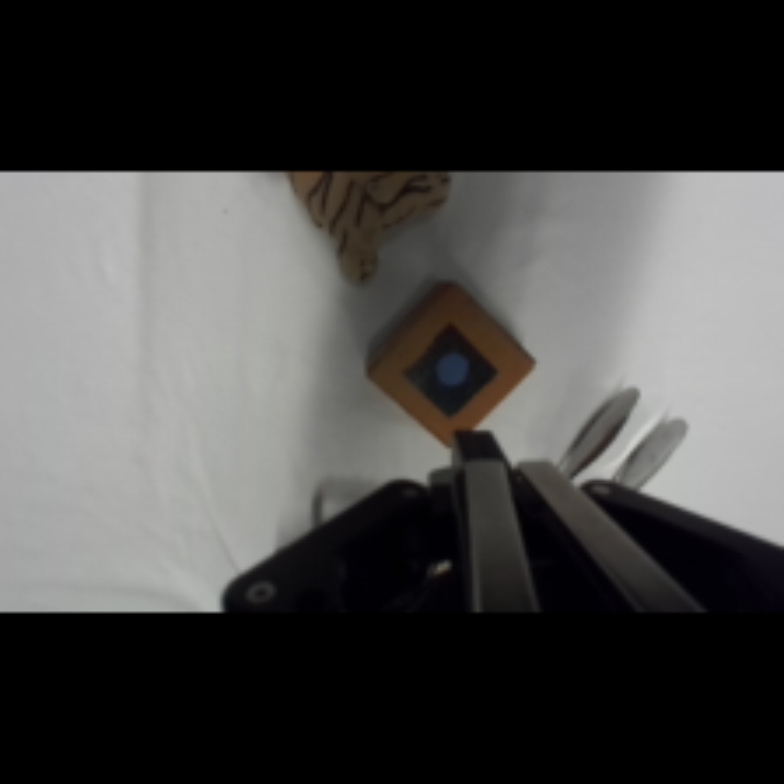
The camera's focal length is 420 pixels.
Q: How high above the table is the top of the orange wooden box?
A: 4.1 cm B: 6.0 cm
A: A
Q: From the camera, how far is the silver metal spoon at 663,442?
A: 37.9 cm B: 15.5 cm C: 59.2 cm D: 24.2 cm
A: A
